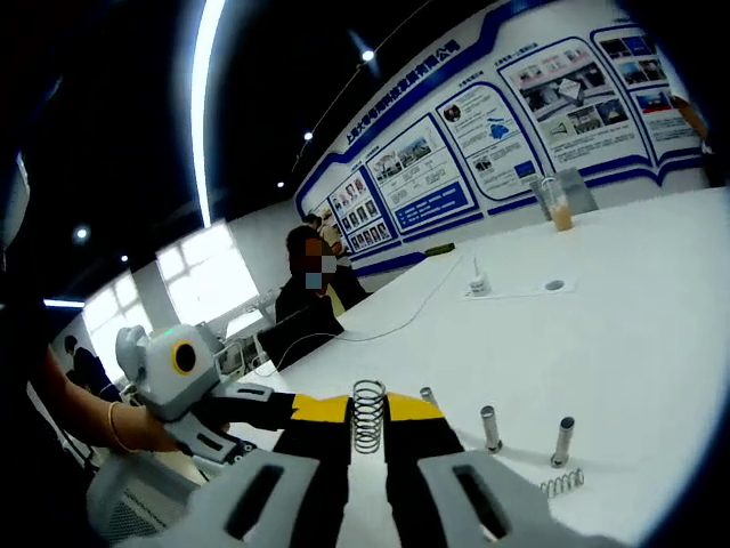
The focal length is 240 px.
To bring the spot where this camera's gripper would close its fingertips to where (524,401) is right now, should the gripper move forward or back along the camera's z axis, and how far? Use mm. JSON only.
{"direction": "forward", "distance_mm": 67}

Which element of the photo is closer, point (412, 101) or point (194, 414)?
point (194, 414)

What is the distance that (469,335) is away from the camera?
1.231ft

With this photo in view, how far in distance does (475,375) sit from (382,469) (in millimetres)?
167

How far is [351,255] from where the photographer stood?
4203mm

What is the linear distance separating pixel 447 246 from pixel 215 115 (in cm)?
283.3

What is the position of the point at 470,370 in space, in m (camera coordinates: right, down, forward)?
(0.138, 0.120, 0.291)

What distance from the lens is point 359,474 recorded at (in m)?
0.197

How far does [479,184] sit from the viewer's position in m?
1.970

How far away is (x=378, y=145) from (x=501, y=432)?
3.019 meters

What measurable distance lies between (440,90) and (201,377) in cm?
256.4

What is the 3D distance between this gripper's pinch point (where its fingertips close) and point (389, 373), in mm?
271

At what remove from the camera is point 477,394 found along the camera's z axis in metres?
0.242

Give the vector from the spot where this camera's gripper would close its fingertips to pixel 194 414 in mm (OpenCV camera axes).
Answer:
(-141, 42, 3)

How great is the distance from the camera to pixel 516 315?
350mm

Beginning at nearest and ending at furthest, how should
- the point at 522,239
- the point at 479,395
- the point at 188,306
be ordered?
the point at 479,395, the point at 522,239, the point at 188,306

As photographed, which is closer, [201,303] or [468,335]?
[468,335]

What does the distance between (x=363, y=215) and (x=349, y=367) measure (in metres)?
3.203

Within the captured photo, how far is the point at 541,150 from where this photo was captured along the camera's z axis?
135.0cm

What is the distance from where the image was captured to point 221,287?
3957 millimetres

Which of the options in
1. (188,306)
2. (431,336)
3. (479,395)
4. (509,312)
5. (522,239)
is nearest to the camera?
(479,395)

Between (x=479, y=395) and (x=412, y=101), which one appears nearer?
(x=479, y=395)

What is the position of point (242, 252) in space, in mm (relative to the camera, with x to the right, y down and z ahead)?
(-2512, -582, 4259)

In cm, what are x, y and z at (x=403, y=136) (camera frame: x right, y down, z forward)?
(37.4, -160.7, 227.8)

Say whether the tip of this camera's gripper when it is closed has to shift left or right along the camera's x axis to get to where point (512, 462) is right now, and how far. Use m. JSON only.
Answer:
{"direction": "right", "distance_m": 0.120}

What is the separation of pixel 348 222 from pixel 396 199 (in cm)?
114.7

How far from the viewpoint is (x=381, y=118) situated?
2.322 metres
